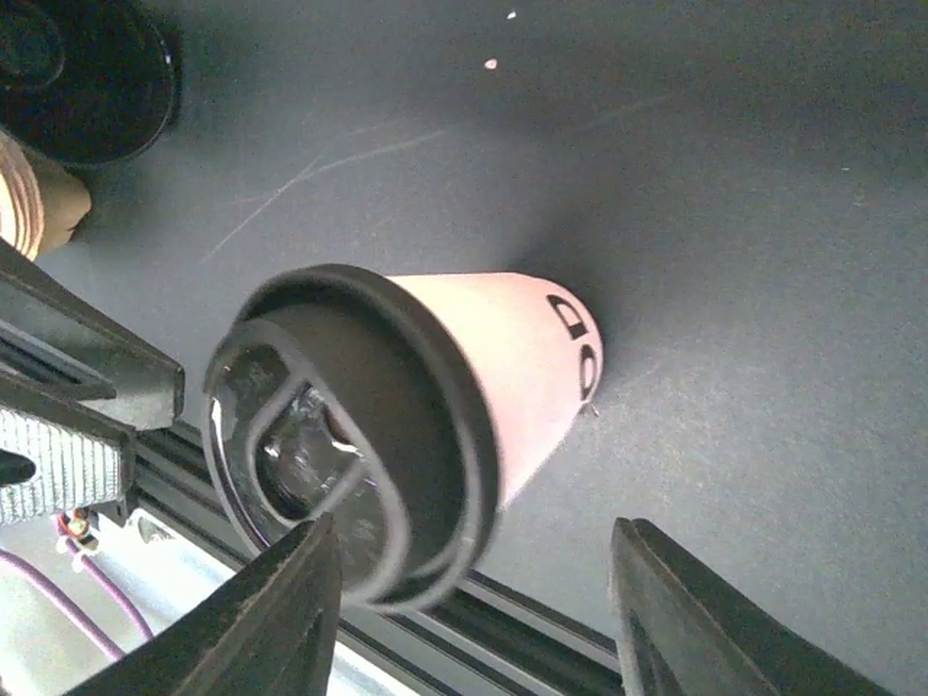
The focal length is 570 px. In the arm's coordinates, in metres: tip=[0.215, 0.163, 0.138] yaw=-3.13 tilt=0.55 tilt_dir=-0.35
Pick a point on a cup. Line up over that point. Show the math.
Cup: pixel (479, 377)
Going straight down, the gripper lands at: (655, 355)
Error right in the picture ≈ -0.018 m
Error up in the picture ≈ 0.017 m (as if seen from straight overhead; perspective puts the point's pixel below the landing spot)
Picture right, in the arm's axes = (cos(yaw), sin(yaw)) = (cos(-3.13), sin(-3.13)) = (-1.000, -0.012)
Picture up, in the arm's axes = (-sin(yaw), cos(yaw)) = (0.012, -1.000)
Move = error right × picture right + error up × picture up = -0.018 × (-1.000, -0.012) + 0.017 × (0.012, -1.000) = (0.018, -0.017) m
Goal = tip + move = (0.215, 0.163) + (0.018, -0.017) = (0.233, 0.146) m
Length of the move = √(0.018² + (-0.017)²) = 0.025 m
Already lined up (within 0.02 m)? 0.025 ≥ 0.02, so no
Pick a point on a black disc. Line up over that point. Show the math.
Black disc: pixel (80, 71)
Going straight down, the gripper lands at: (655, 355)
Error right in the picture ≈ -0.332 m
Error up in the picture ≈ 0.130 m
Picture right, in the arm's axes = (cos(yaw), sin(yaw)) = (cos(-3.13), sin(-3.13)) = (-1.000, -0.012)
Picture up, in the arm's axes = (-sin(yaw), cos(yaw)) = (0.012, -1.000)
Move = error right × picture right + error up × picture up = -0.332 × (-1.000, -0.012) + 0.130 × (0.012, -1.000) = (0.334, -0.126) m
Goal = tip + move = (0.215, 0.163) + (0.334, -0.126) = (0.549, 0.037) m
Length of the move = √(0.334² + (-0.126)²) = 0.357 m
Already lined up (within 0.02 m)? 0.357 ≥ 0.02, so no
